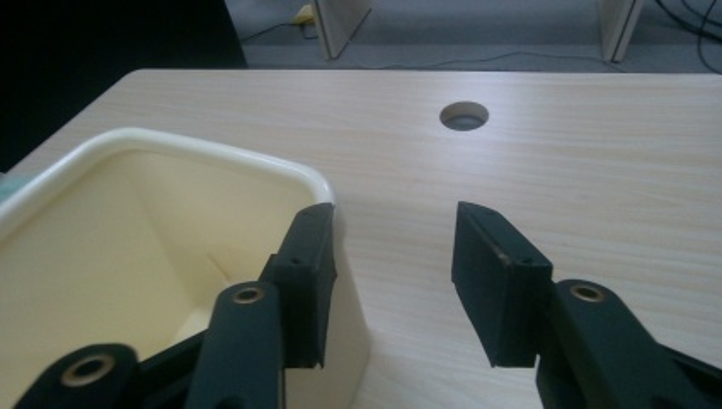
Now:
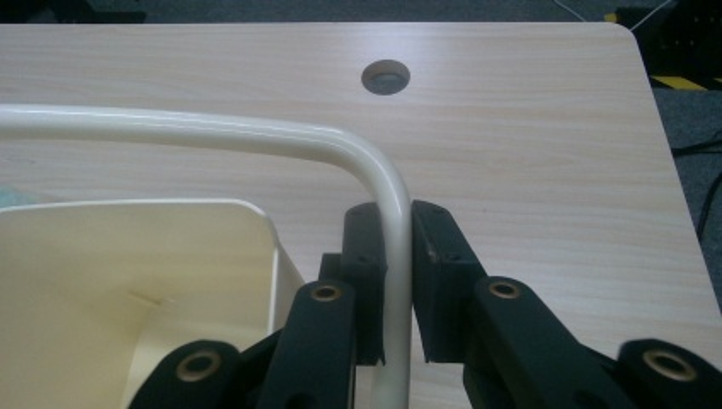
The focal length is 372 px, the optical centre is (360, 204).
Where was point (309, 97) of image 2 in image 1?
[387, 130]
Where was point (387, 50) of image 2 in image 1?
[467, 94]
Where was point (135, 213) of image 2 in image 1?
[218, 169]
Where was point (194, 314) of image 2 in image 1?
hidden
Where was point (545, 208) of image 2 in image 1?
[641, 250]
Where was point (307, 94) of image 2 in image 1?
[386, 127]
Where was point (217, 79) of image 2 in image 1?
[306, 111]
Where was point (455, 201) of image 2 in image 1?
[532, 233]
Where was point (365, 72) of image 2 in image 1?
[443, 111]
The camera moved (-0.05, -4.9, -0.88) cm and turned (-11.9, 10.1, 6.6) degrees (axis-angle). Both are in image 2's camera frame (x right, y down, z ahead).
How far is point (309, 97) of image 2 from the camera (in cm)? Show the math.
Same point in image 1: (387, 130)
Lens distortion: small
Corrected for the turn = (387, 130) rotated by (11.9, -10.1, -6.6) degrees = (307, 45)
Disparity in y = 45 − 97 = -52 px
Pixels from centre = 45 − 204 = -159 px
Depth = (focal length × move down − pixels from centre × move ahead) / disparity = (372 × (-4.9) − (-159) × (-0.88)) / (-52) = (-1822.8 − 139.92) / (-52) = -1962.72 / (-52) = 37.7 cm
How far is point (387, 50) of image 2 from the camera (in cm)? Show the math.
Same point in image 1: (467, 94)
Lens distortion: small
Corrected for the turn = (467, 94) rotated by (11.9, -10.1, -6.6) degrees = (387, 0)
Disparity in y = 0 − 50 = -50 px
Pixels from centre = 0 − 204 = -204 px
Depth = (focal length × move down − pixels from centre × move ahead) / disparity = (372 × (-4.9) − (-204) × (-0.88)) / (-50) = (-1822.8 − 179.52) / (-50) = -2002.32 / (-50) = 40.0 cm
